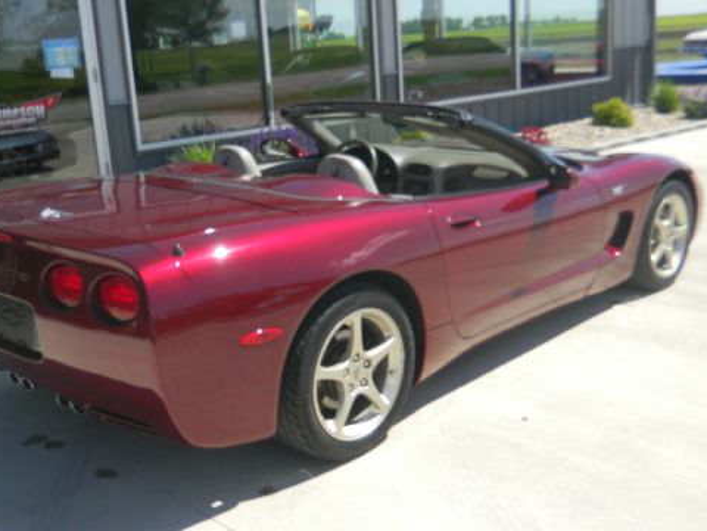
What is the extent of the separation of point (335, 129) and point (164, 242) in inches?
148

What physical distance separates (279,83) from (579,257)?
19.0 feet

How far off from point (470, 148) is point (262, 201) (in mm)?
1670

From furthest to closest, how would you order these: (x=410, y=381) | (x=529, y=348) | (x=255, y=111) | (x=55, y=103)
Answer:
(x=255, y=111), (x=55, y=103), (x=529, y=348), (x=410, y=381)

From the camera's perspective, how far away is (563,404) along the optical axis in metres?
3.78

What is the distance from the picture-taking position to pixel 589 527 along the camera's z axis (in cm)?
287

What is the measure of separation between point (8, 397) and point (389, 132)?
615 centimetres

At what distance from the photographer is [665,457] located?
3306 millimetres

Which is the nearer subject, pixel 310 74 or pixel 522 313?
pixel 522 313

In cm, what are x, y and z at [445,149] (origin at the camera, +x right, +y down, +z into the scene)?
(48, -60, 465)

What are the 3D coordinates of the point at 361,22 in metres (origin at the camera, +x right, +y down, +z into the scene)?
(0.09, -2.81, 10.38)

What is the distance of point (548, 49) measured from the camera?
43.3ft

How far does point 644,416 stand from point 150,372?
80.5 inches

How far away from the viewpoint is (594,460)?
3.30 metres

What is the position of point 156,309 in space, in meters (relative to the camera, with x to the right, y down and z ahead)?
(-0.59, 0.13, 2.67)

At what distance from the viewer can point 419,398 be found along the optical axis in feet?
12.9

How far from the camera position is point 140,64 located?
327 inches

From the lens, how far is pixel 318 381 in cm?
321

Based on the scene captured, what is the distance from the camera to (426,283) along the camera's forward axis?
3511mm

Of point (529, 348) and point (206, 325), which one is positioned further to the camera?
point (529, 348)

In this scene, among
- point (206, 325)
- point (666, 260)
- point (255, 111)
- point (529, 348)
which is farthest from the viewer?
point (255, 111)

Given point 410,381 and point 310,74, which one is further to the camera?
point 310,74

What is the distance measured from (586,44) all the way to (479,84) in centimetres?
310
